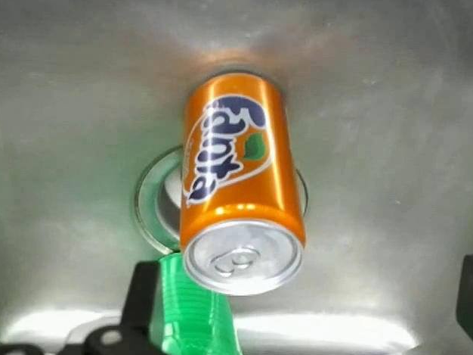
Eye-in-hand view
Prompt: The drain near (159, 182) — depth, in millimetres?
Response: I'd say 357 mm.

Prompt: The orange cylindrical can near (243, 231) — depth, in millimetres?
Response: I'd say 235 mm.

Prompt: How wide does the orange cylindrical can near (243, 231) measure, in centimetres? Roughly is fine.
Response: My estimate is 5 cm.

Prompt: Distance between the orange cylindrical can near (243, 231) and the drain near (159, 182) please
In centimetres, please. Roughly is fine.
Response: Looks like 13 cm.

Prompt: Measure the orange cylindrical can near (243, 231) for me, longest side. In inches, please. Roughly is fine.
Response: Probably 5 in.

